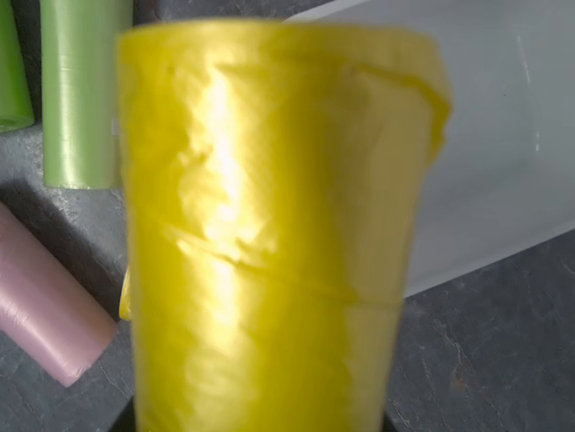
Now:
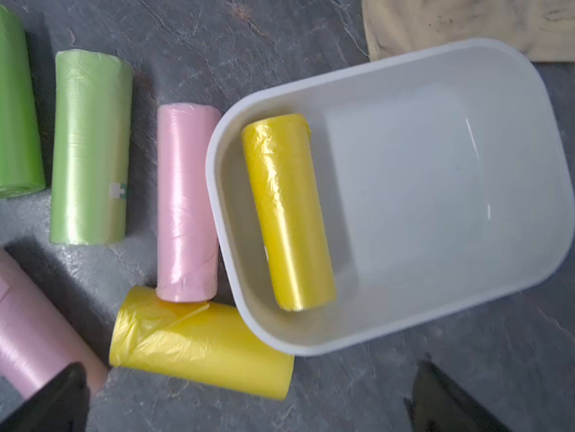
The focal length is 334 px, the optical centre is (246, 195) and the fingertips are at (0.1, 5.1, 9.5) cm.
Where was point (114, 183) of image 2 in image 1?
[116, 119]
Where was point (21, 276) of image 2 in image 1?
[13, 223]
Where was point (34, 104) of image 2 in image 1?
[13, 19]
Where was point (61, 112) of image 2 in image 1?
[48, 28]
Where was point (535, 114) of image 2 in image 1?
out of view
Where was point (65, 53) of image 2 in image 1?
out of view
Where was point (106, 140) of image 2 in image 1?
[106, 65]
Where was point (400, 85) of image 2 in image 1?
out of view
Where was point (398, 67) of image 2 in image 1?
out of view
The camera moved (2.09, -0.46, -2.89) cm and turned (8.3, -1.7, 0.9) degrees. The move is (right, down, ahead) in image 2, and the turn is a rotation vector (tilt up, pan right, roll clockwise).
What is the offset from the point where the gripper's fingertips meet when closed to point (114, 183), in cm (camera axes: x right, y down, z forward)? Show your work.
Same point in image 1: (116, 119)
Lens distortion: small
With the camera's turn undone = (116, 119) rotated by (-8.3, 1.7, -0.9) degrees = (129, 171)
Shift in x = 129 - 114 = 15 px
Pixels from centre = 129 - 246 = -117 px
Depth = (focal length · move right - pixels from centre · move ahead) / shift = (334 · 2.09 - (-117) · (-2.89)) / 15 = (698.06 - 338.13) / 15 = 359.93 / 15 = 24.0 cm
Right of the camera = (x - centre x) · depth / focal length = (114 - 246) · 24.0 / 334 = -9.5 cm
Down from the camera = (y - centre y) · depth / focal length = (183 - 195) · 24.0 / 334 = -0.9 cm
Offset = (right, down, depth) - fingertips = (-9.5, -0.9, 24.0) - (0.1, 5.1, 9.5) = (-9.6, -6.0, 14.5) cm
Is that point where the fingertips would close? no
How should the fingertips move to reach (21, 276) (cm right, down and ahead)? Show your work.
Same point in image 1: (13, 223)
Lens distortion: small
With the camera's turn undone = (13, 223) rotated by (-8.3, 1.7, -0.9) degrees = (23, 275)
Shift in x = 23 - 21 = 2 px, too small to triangulate
Depth by eye ≈ 24.1 cm
Right of the camera ≈ -16.3 cm
Down from the camera ≈ 5.5 cm
Offset = (right, down, depth) - fingertips = (-16.3, 5.5, 24.1) - (0.1, 5.1, 9.5) = (-16.4, 0.4, 14.6) cm
Is that point where the fingertips would close? no
